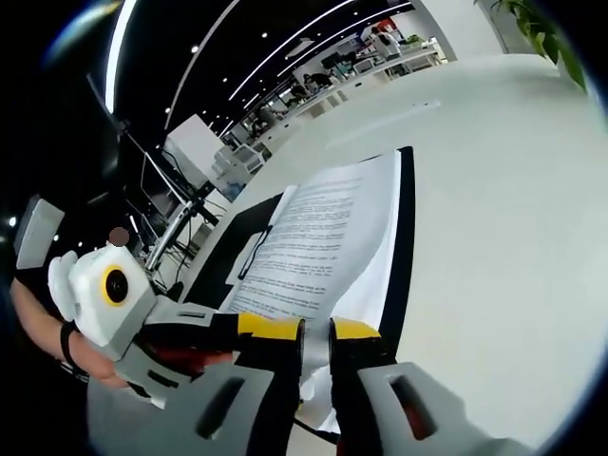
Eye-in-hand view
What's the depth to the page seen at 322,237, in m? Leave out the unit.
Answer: 0.21
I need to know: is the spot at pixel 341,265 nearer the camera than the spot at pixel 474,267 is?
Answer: No
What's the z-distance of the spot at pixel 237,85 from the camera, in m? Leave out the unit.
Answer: 4.09
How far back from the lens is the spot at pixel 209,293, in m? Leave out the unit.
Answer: 0.33
